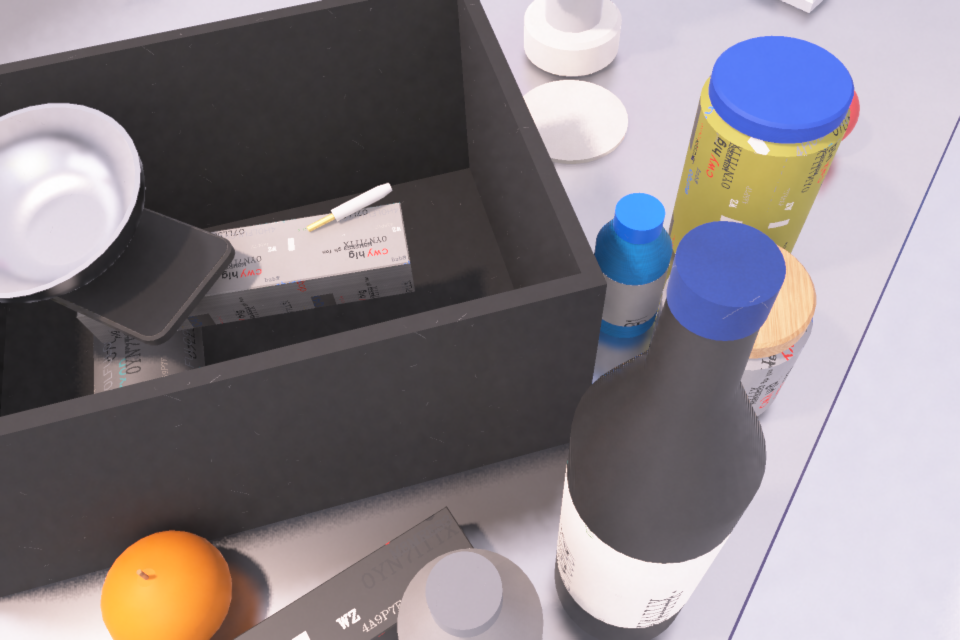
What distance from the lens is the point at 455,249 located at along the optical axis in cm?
61.2

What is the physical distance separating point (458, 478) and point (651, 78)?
403mm

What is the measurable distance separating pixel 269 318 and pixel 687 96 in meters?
0.396

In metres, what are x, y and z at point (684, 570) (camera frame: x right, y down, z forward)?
(0.086, 0.105, 0.343)

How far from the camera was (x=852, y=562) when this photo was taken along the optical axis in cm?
120.7

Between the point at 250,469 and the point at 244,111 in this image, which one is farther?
the point at 244,111

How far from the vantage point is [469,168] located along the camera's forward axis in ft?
2.157

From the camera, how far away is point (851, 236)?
60.8 cm

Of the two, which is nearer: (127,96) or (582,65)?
(127,96)

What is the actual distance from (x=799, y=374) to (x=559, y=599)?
0.729 feet

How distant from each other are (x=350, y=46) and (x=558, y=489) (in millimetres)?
317

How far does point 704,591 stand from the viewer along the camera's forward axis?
1.542 feet

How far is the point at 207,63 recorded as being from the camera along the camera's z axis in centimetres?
51.8

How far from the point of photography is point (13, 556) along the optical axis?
447 mm

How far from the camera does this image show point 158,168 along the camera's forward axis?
57.5 cm

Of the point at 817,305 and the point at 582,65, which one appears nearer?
the point at 817,305

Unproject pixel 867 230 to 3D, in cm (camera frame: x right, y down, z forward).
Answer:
(29.0, -6.7, 61.0)
